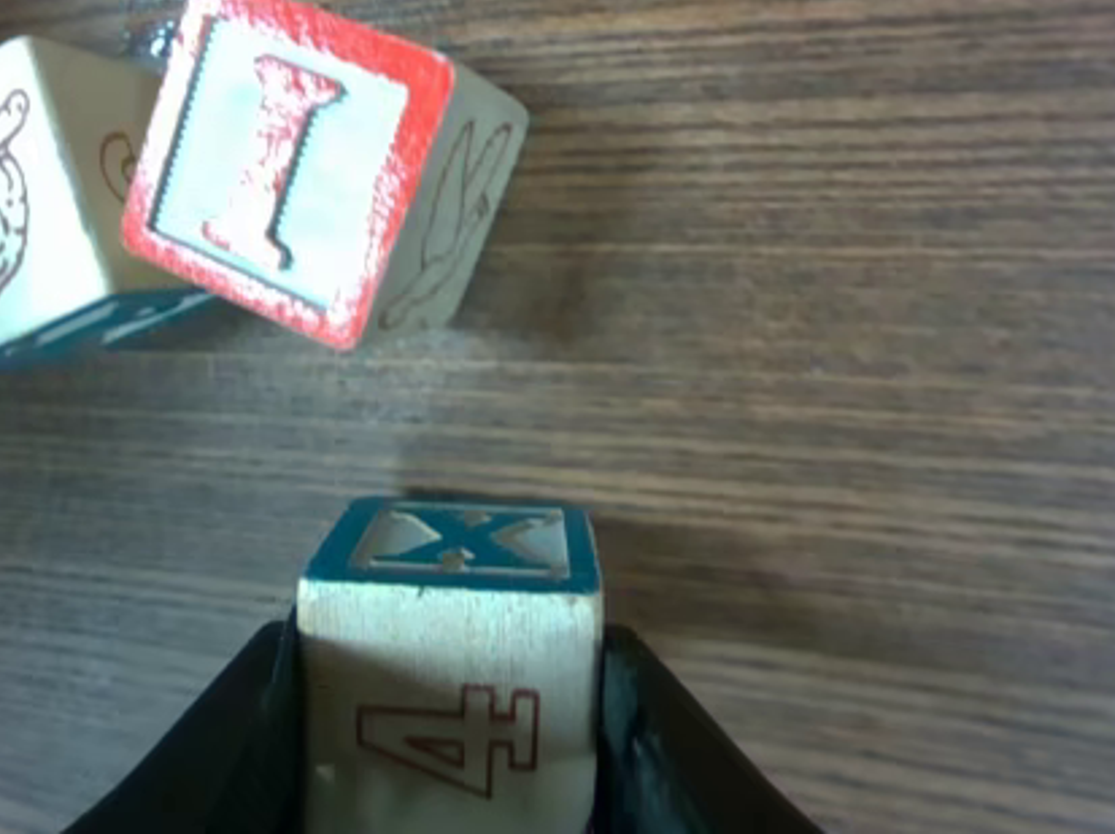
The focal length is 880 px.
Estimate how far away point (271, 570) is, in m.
0.126
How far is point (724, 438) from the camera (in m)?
0.105
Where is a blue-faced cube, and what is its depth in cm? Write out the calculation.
Position in the image: (449, 600)
Edges: (303, 665), (597, 665)
Span in pixels = 597 − 303 = 294 px
Actual span ≈ 2.9 cm
Depth = focal length × actual span / span in pixels = 880 × 2.9 / 294 = 8.7 cm
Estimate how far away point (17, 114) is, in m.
0.095
